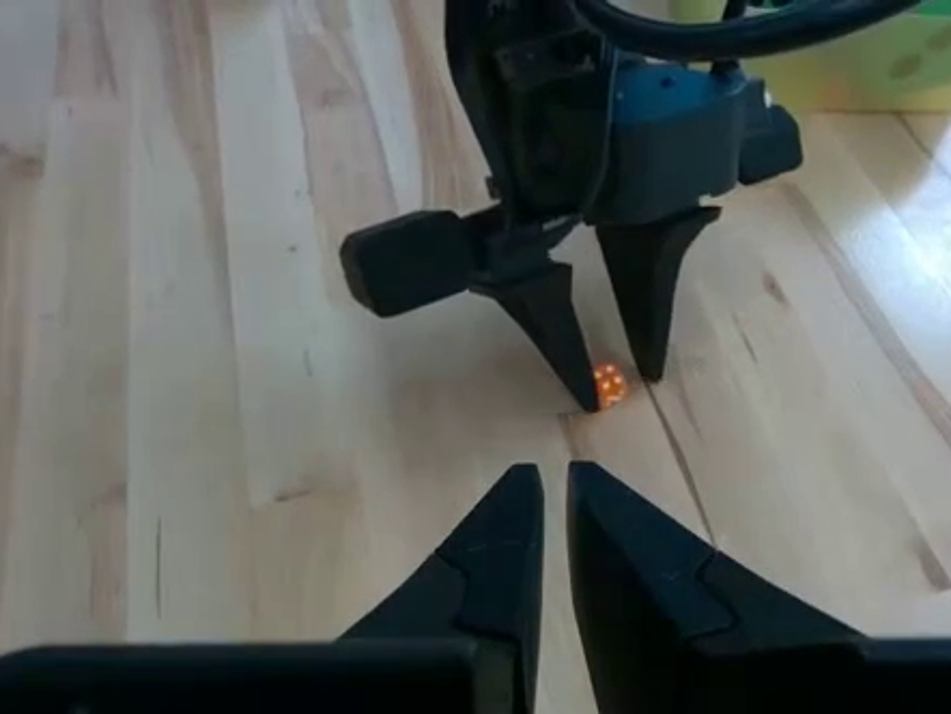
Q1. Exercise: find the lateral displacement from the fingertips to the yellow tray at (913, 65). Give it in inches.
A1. 8.7 inches right, more or less.

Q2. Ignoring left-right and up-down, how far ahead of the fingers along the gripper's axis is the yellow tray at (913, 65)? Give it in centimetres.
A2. Roughly 33.2 centimetres ahead of the tips.

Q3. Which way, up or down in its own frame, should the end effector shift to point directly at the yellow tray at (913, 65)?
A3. The gripper should go up.

